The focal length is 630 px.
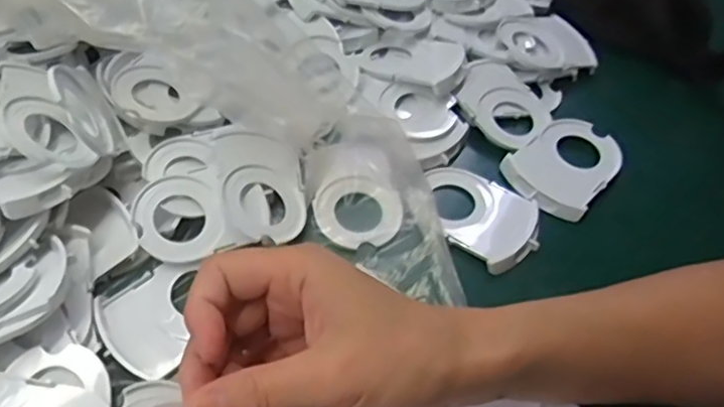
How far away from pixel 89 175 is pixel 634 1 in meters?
0.41

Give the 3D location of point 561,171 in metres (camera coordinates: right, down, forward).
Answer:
(0.127, -0.020, 0.419)

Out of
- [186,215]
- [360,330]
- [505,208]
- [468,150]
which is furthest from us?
[468,150]

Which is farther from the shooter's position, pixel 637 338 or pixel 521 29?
pixel 521 29

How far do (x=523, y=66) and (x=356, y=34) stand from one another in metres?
0.12

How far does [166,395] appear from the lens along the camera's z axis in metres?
0.25

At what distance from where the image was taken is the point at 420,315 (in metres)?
0.26

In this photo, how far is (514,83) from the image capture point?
0.46m

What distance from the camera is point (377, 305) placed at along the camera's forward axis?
0.26 meters

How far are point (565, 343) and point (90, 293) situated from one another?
0.777ft

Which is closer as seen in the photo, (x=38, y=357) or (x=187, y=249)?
(x=38, y=357)

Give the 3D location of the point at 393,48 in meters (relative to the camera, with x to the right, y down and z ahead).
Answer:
(0.022, -0.112, 0.464)

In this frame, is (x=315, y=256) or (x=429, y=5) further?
(x=429, y=5)

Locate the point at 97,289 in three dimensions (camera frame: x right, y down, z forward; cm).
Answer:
(-14.7, 4.8, 33.9)

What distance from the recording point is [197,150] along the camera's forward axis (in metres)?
0.38

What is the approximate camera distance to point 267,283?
0.26 m

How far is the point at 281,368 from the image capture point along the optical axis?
0.24m

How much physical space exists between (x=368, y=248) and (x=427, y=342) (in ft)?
0.43

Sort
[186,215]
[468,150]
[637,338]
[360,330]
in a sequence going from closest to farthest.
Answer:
[360,330], [637,338], [186,215], [468,150]

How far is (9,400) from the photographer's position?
28.6cm

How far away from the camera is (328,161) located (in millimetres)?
402

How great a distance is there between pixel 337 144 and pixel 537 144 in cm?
13.3

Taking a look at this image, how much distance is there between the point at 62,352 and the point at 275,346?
108 mm
